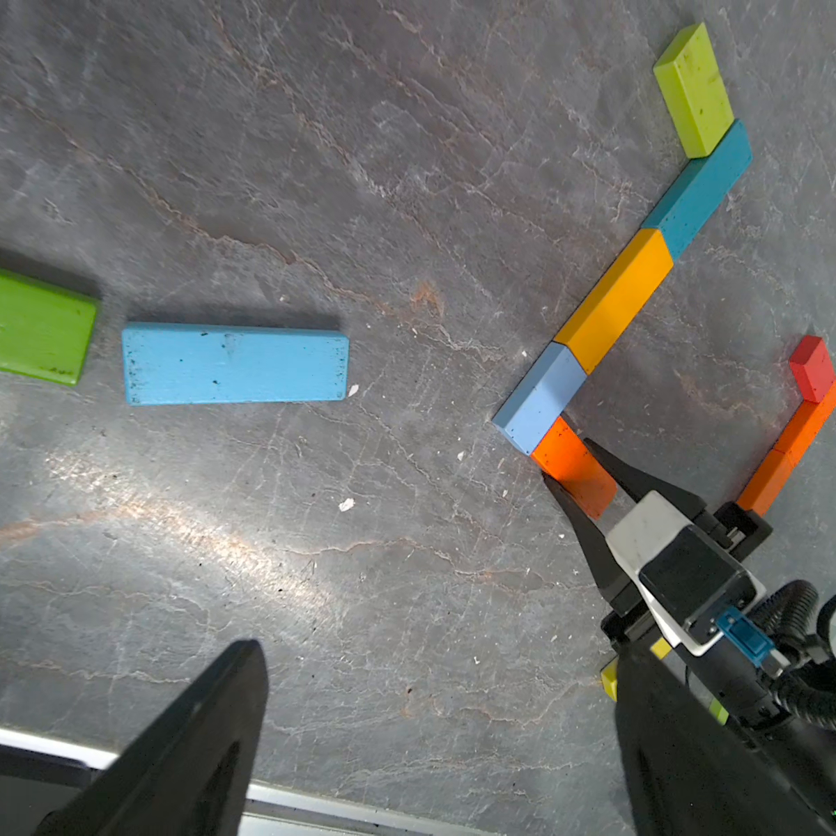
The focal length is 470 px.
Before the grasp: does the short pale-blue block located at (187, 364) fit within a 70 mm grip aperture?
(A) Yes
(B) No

A

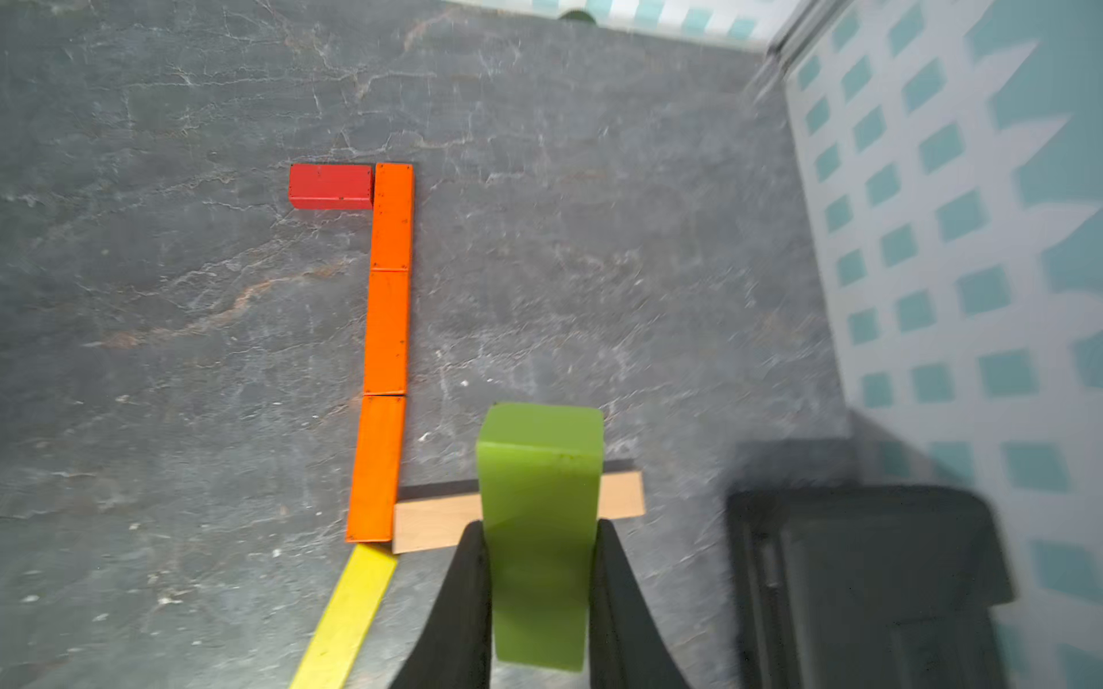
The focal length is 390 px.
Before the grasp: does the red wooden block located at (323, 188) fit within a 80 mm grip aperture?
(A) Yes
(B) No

A

